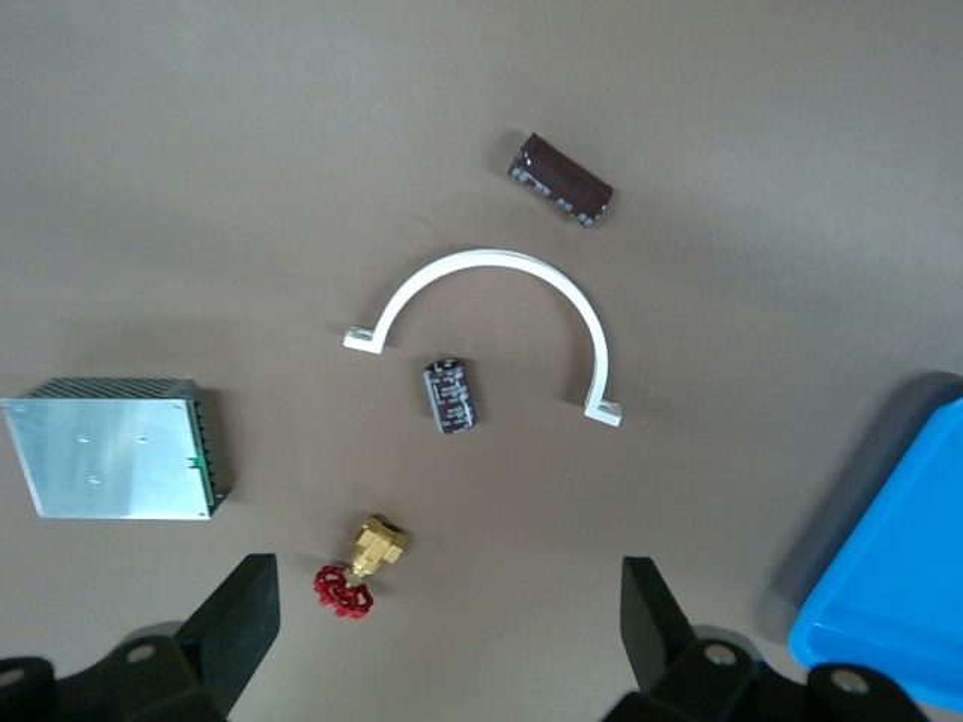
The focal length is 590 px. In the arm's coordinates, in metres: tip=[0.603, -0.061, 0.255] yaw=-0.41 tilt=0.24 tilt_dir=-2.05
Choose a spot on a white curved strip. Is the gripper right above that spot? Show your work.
White curved strip: pixel (366, 339)
Where the gripper would land: (476, 336)
Gap right in the image: about -0.074 m
Gap up in the image: about 0.005 m
Image right, in the arm's axes = (cos(yaw), sin(yaw)) = (cos(-0.41), sin(-0.41)) = (0.917, -0.399)
Image up, in the arm's axes = (-sin(yaw), cos(yaw)) = (0.399, 0.917)
Move = gap right * image right + gap up * image up = -0.074 * (0.917, -0.399) + 0.005 * (0.399, 0.917) = (-0.066, 0.034) m
New position = tip + move = (0.603, -0.061) + (-0.066, 0.034) = (0.537, -0.027) m
Length of the move = sqrt((-0.066)^2 + 0.034^2) = 0.074 m
Lined up (within 0.02 m)? 0.074 >= 0.02, so no
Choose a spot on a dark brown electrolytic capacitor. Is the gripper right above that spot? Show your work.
Dark brown electrolytic capacitor: pixel (539, 166)
Where the gripper would land: (476, 336)
Gap right in the image: about 0.041 m
Gap up in the image: about 0.114 m
Image right, in the arm's axes = (cos(yaw), sin(yaw)) = (cos(-0.41), sin(-0.41)) = (0.917, -0.399)
Image up, in the arm's axes = (-sin(yaw), cos(yaw)) = (0.399, 0.917)
Move = gap right * image right + gap up * image up = 0.041 * (0.917, -0.399) + 0.114 * (0.399, 0.917) = (0.083, 0.088) m
New position = tip + move = (0.603, -0.061) + (0.083, 0.088) = (0.686, 0.027) m
Length of the move = sqrt(0.083^2 + 0.088^2) = 0.121 m
Lined up (within 0.02 m)? 0.121 >= 0.02, so no
